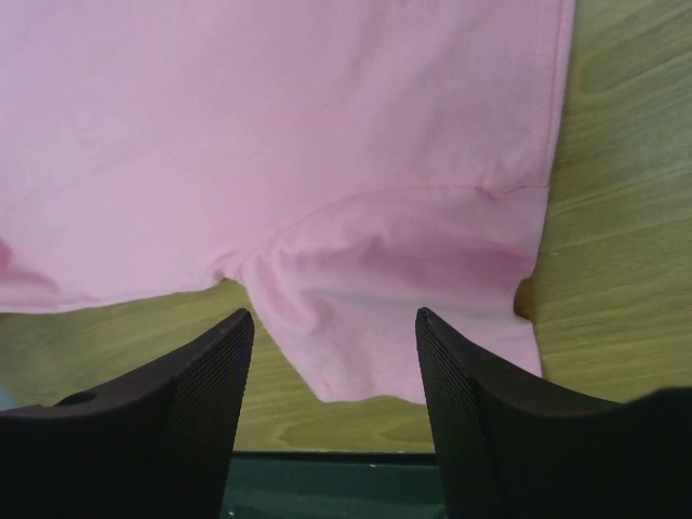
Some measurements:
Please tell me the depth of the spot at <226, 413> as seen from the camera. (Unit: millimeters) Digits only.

120

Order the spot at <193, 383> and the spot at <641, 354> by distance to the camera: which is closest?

spot at <193, 383>

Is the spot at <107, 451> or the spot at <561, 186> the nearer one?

spot at <107, 451>

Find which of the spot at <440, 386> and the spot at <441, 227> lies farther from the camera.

spot at <441, 227>

